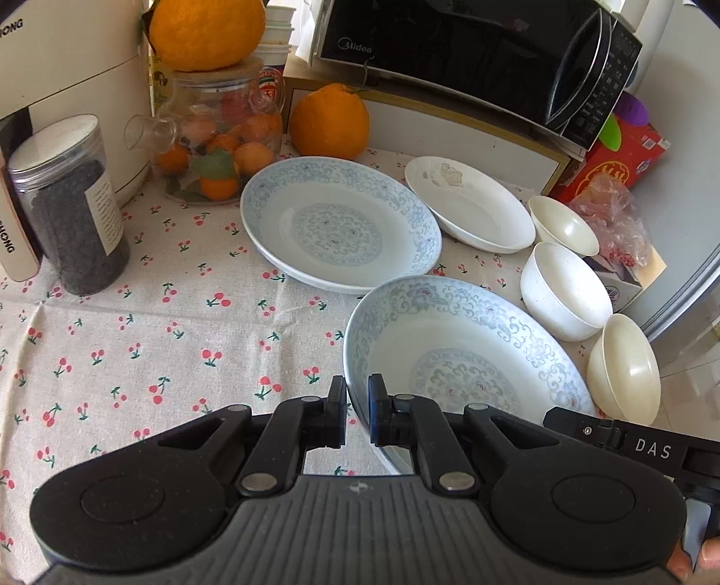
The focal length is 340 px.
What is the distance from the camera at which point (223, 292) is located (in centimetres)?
23.2

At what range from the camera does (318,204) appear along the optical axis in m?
0.315

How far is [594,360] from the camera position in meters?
0.248

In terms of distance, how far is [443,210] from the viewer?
375 millimetres

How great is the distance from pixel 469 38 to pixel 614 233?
20.57 inches

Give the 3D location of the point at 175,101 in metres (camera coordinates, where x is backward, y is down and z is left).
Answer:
(-0.220, -0.179, 0.158)

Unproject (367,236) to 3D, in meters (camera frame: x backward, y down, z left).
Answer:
(-0.306, -0.064, -0.010)

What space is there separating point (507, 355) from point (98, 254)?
0.297 meters

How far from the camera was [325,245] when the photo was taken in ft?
0.936

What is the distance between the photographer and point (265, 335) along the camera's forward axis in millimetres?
221

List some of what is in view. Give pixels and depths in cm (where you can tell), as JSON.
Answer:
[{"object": "plain white plate", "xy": [468, 202], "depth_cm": 40.7}, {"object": "red box", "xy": [630, 152]}, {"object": "white bowl", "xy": [562, 288], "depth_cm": 33.8}, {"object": "cream appliance", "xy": [67, 67]}, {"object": "plastic bag", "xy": [617, 216], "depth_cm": 53.4}, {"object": "cherry-print cloth", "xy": [134, 324], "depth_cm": 19.7}]

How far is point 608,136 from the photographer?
1.410 feet

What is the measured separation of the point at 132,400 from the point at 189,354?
51 mm

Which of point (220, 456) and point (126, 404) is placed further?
point (126, 404)

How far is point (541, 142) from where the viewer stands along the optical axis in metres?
0.471

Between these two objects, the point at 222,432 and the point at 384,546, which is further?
the point at 222,432

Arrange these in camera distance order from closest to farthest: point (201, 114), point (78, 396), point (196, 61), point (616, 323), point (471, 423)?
point (471, 423)
point (78, 396)
point (196, 61)
point (201, 114)
point (616, 323)
